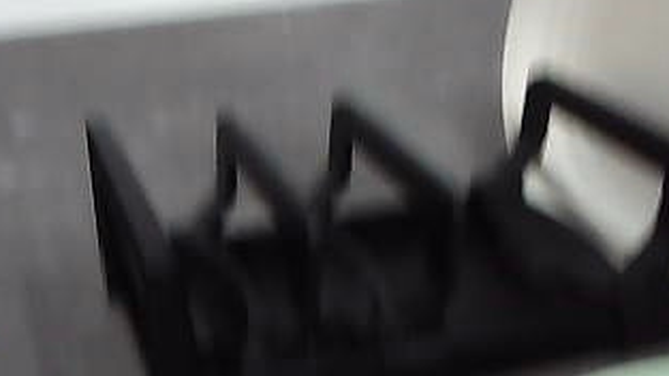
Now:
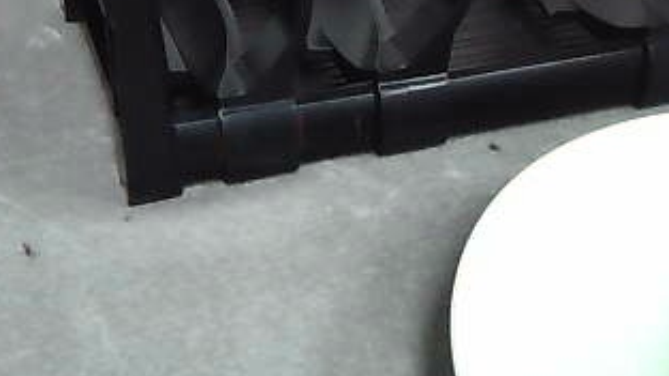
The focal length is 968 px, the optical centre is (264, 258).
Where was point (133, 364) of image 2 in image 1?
out of view
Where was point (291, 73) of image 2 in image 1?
[306, 341]
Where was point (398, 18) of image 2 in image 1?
[396, 290]
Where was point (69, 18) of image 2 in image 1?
[112, 304]
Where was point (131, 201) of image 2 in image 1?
out of view
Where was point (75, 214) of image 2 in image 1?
out of view
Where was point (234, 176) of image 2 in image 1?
out of view
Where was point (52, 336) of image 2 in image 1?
out of view
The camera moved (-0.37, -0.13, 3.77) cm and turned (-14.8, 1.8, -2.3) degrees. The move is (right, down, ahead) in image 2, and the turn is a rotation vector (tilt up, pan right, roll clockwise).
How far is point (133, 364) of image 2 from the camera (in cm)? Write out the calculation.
Match in image 1: out of view, so can't triangulate
Depth ≈ 23.6 cm
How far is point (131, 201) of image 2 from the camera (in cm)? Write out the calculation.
Match in image 1: out of view, so can't triangulate
Depth ≈ 27.6 cm
